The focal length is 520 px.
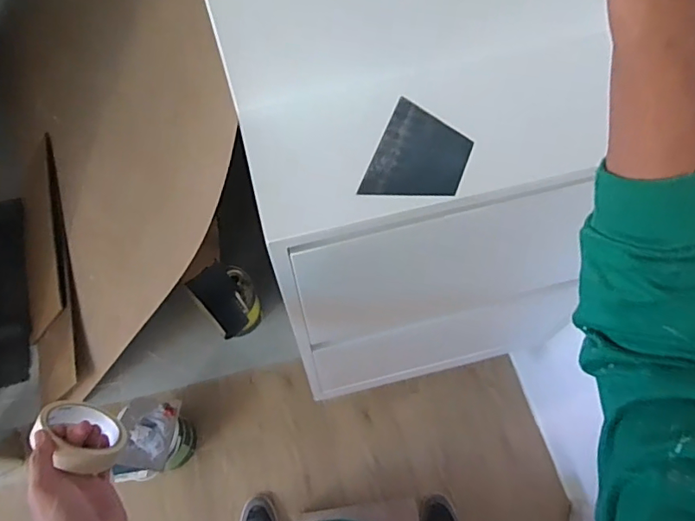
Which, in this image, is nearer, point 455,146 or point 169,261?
point 455,146

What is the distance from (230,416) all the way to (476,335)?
747mm

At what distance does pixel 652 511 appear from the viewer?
0.929 ft

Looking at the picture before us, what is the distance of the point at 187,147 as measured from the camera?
3.978 feet

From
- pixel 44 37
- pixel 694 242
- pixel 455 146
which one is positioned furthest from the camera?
pixel 44 37

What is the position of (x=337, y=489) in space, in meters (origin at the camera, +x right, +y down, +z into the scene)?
(-0.030, 0.639, 1.449)

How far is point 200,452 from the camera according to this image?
1.486 meters

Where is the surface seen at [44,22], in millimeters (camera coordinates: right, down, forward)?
(-988, -773, 1654)

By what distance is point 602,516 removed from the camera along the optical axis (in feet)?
1.064

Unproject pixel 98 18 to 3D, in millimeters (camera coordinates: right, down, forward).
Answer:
(-727, -706, 1493)

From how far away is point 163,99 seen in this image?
1.282m

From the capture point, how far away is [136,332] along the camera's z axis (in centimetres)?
125.1

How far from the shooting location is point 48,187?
1.626 meters

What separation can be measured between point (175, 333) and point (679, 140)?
146.0 centimetres

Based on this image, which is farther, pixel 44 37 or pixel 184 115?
pixel 44 37

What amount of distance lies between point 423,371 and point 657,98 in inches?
47.56

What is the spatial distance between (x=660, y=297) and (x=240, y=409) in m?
1.381

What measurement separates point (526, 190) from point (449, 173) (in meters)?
0.083

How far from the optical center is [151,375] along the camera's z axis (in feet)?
4.937

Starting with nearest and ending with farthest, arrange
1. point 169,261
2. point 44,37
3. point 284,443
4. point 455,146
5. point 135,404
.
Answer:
point 455,146 → point 169,261 → point 135,404 → point 284,443 → point 44,37

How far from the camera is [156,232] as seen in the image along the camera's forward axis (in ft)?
4.173

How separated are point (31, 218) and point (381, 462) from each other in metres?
1.358

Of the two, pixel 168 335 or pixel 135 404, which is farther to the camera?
pixel 168 335
